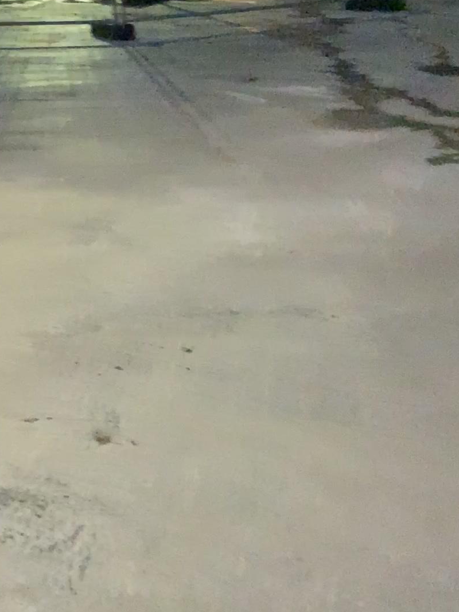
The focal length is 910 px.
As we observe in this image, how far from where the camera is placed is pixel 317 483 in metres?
2.42

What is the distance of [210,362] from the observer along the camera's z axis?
3.01 meters

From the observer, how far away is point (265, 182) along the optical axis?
4837 mm

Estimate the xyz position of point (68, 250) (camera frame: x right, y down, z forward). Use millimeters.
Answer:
(-699, -239, 3926)

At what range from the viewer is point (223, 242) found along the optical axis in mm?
4020

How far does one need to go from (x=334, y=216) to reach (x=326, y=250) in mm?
448

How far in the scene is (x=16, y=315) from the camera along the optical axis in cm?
333

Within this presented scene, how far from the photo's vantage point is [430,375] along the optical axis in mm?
2959

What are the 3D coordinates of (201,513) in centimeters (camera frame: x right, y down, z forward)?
(-7, 51, 229)

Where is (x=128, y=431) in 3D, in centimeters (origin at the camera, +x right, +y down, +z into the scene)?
(-29, 36, 262)

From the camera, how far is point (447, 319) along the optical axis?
3.33m

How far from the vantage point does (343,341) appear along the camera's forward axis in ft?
10.4

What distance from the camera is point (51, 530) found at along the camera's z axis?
7.23 feet
